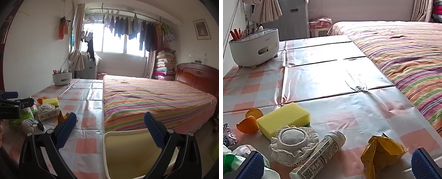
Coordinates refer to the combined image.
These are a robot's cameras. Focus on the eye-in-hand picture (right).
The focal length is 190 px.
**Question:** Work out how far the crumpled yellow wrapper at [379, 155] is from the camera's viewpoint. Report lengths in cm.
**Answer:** 23.1 centimeters, roughly.

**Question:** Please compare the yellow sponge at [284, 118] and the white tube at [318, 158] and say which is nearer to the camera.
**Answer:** Looks like the white tube.

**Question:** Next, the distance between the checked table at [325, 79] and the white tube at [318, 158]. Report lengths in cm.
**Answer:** ~31.6 centimeters

